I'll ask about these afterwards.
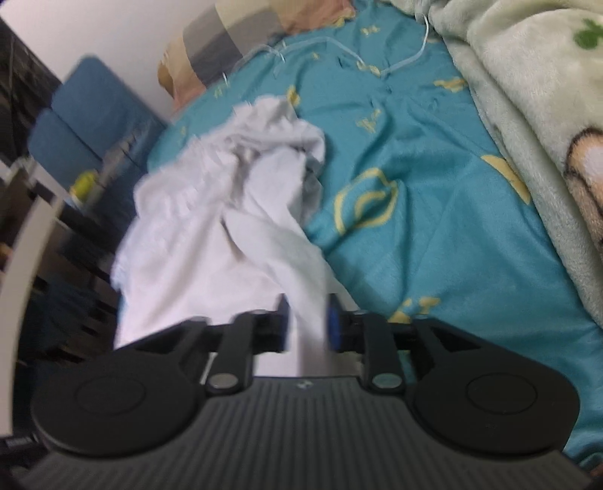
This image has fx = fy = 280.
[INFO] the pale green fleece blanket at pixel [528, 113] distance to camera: 5.5 inches
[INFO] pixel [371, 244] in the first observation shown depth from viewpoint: 9.5 inches
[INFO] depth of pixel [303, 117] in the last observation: 16.3 inches
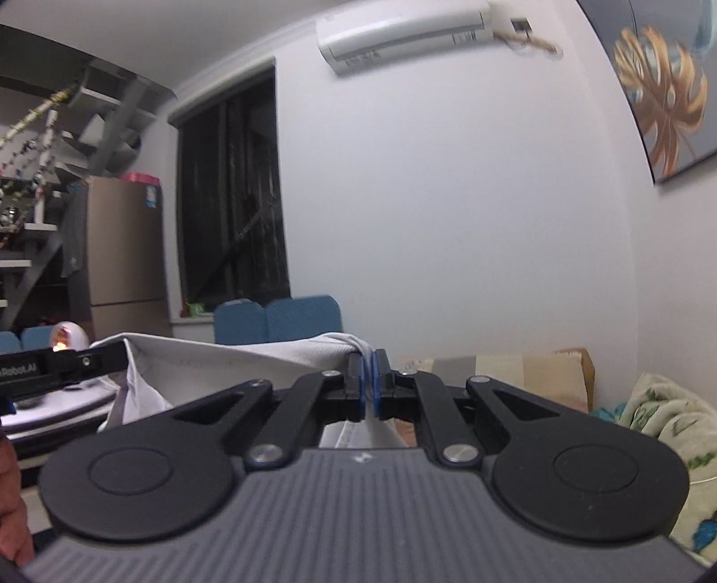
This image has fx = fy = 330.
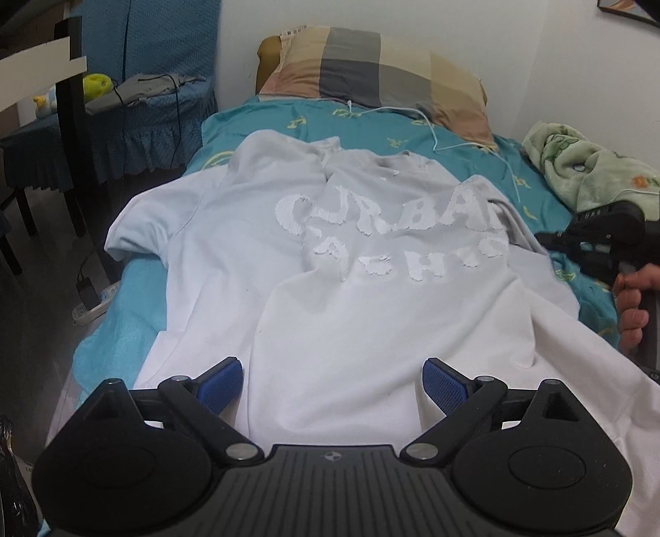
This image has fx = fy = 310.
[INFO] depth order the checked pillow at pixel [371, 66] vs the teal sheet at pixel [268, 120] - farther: the checked pillow
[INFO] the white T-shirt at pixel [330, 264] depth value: 9.7 inches
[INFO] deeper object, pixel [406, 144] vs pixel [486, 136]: pixel [486, 136]
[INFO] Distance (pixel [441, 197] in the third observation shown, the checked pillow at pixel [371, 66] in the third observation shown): 27.7 inches
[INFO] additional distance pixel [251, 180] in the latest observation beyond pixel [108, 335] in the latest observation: 4.6 inches
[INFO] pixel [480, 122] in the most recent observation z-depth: 31.3 inches
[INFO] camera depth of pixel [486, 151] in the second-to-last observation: 49.6 inches
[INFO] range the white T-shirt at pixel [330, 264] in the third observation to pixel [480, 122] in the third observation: 34.7 inches
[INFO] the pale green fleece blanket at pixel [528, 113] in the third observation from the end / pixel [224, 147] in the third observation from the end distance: 13.3 inches
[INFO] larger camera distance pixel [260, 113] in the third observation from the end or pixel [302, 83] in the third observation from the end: pixel [302, 83] in the third observation from the end
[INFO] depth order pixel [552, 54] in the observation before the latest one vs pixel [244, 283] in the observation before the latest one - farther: pixel [244, 283] in the observation before the latest one
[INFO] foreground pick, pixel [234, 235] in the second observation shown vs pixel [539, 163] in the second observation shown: pixel [539, 163] in the second observation shown
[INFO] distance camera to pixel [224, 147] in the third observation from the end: 13.7 inches
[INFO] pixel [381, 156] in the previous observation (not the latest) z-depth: 55.8 inches
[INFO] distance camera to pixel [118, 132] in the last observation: 24.1 inches
